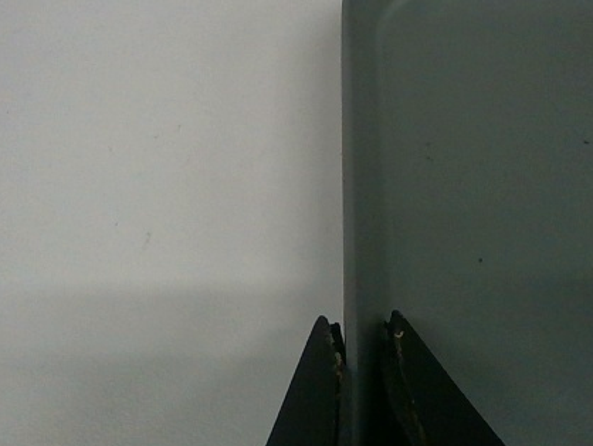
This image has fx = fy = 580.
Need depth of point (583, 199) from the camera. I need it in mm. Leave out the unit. 118
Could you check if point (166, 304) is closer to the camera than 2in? no
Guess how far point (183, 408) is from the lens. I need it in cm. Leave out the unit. 11.1
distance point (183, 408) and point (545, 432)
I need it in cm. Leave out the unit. 6.5
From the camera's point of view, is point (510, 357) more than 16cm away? no
